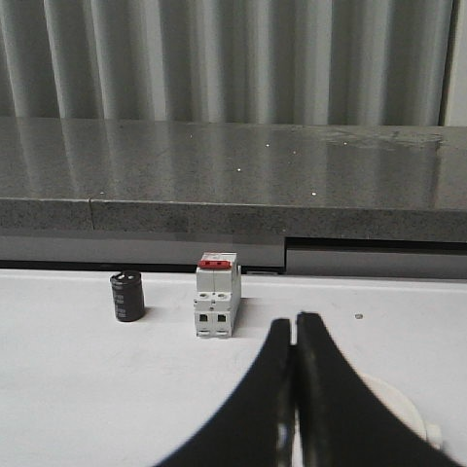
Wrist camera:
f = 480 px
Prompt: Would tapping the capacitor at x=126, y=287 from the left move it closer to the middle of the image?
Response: yes

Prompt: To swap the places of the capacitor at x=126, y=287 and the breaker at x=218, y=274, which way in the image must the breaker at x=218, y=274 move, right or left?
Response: left

